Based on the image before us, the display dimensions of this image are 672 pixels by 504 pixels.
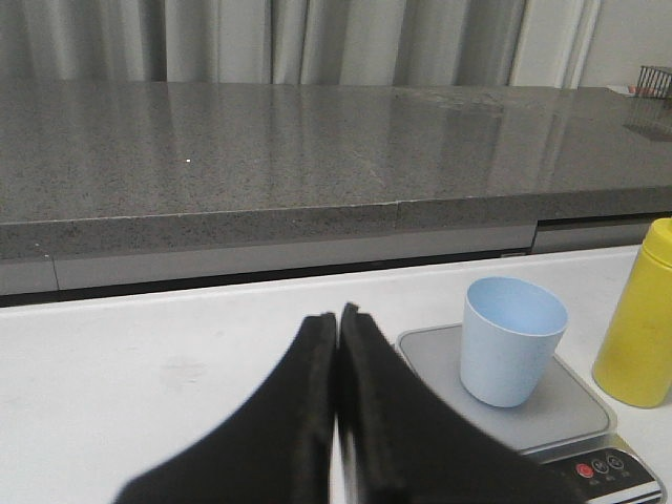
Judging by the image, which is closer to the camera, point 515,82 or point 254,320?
point 254,320

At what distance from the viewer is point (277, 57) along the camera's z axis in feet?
3.580

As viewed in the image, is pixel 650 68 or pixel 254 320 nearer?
pixel 254 320

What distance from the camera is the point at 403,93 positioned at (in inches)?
43.58

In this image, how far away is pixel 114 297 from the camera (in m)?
0.553

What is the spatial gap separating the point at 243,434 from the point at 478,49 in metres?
1.294

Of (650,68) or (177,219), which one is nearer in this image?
(177,219)

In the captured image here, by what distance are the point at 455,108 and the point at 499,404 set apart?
735mm

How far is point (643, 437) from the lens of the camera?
1.423 ft

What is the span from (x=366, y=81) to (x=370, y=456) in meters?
1.182

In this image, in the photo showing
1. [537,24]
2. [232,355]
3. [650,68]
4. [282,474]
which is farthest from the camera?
[650,68]

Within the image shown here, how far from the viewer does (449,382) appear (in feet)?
1.390

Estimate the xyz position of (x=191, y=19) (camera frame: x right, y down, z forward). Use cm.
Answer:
(-28.8, -41.4, 102.7)

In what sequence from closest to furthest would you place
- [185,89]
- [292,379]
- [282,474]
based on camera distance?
[282,474]
[292,379]
[185,89]

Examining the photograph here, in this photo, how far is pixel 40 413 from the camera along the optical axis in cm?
41.3

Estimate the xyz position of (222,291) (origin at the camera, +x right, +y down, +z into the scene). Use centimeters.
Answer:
(-12.8, 7.0, 57.6)

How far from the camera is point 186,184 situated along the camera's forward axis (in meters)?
0.594

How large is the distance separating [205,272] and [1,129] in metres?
0.392

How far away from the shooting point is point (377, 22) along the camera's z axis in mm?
1137

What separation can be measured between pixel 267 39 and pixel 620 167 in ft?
2.301

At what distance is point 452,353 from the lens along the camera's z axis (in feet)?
1.491

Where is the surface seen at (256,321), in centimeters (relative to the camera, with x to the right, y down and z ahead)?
(-8.3, 9.6, 53.3)
